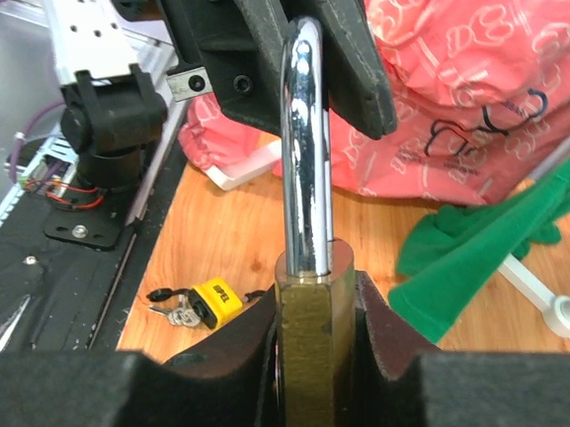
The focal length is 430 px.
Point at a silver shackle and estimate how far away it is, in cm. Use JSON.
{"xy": [304, 116], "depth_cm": 8.6}
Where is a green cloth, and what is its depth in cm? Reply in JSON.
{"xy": [493, 226], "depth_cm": 32.0}
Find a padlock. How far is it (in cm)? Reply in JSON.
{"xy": [316, 269], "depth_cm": 8.4}
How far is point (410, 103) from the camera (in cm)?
53.5
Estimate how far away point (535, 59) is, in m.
0.434
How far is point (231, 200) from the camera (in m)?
0.554
